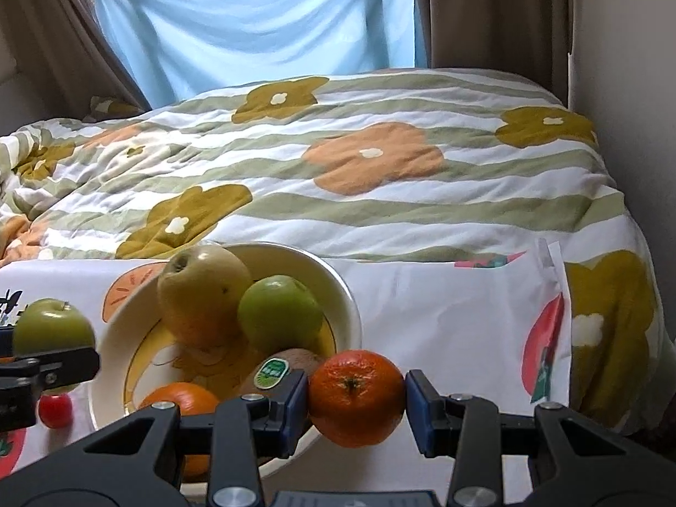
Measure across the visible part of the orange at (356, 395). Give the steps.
Actual size: about 3.3 cm
Edge pixels: (356, 350), (356, 447)
Size in the image = 447 - 350 = 97 px
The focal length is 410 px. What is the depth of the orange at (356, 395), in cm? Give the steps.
Distance = focal length * actual size / size in the image = 410 * 3.3 / 97 = 13.9 cm
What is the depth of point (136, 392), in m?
0.267
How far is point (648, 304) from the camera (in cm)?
45.3
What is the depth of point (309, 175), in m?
0.788
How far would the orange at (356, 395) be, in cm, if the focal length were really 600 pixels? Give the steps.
Distance = focal length * actual size / size in the image = 600 * 3.3 / 97 = 20.4 cm
